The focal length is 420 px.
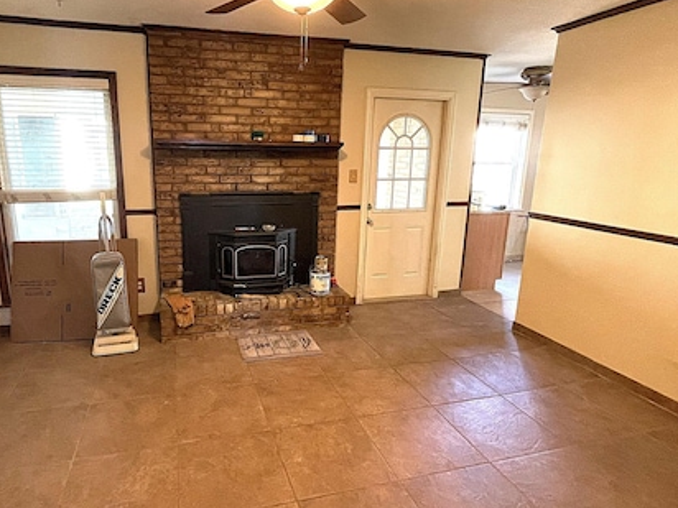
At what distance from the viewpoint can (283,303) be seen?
3491 millimetres

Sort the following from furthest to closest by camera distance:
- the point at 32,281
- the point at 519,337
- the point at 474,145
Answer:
1. the point at 474,145
2. the point at 519,337
3. the point at 32,281

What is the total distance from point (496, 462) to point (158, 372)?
2049mm

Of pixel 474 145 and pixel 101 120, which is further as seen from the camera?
pixel 474 145

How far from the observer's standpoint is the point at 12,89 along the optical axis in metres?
2.77

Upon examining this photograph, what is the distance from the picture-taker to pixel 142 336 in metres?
3.18

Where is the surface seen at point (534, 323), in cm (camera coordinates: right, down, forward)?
(155, 57, 369)

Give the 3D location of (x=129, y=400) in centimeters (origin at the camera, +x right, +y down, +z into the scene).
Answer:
(-127, 88, 235)

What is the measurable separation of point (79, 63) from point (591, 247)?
155 inches

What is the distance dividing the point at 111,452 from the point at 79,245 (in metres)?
1.81

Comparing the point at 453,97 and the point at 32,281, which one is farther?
the point at 453,97

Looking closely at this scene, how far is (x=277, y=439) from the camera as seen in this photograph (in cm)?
215

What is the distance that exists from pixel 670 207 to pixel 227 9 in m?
2.74

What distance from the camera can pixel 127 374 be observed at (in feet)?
8.62

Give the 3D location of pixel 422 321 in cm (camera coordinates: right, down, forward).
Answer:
(71, 61, 392)

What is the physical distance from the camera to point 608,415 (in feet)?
8.77

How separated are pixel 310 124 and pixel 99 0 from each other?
1.79 m

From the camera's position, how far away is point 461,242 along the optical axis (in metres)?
4.62

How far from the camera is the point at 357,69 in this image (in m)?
3.77

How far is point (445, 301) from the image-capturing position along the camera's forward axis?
450 cm

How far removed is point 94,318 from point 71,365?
19.6 inches

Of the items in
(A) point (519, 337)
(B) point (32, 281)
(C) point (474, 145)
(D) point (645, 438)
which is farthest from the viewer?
(C) point (474, 145)
